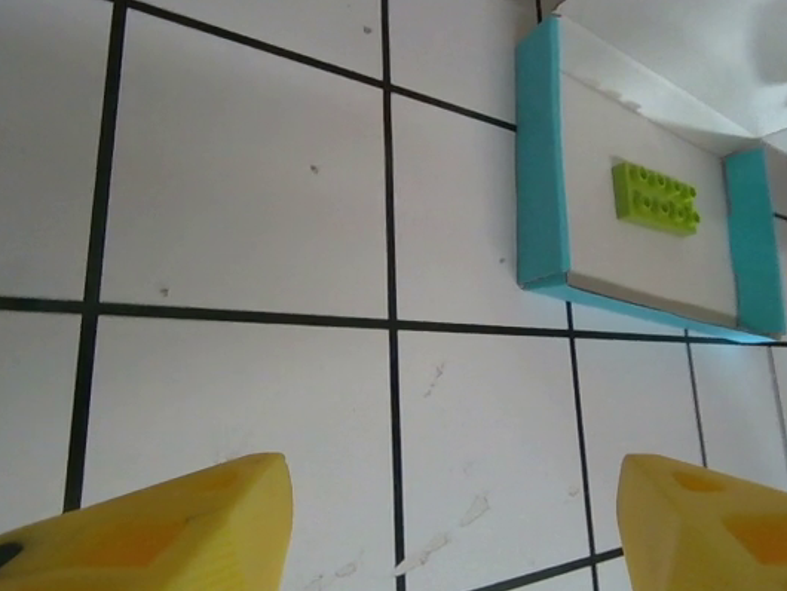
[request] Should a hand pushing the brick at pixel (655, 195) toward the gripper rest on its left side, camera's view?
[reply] no
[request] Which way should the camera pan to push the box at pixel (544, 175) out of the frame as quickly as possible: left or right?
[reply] left
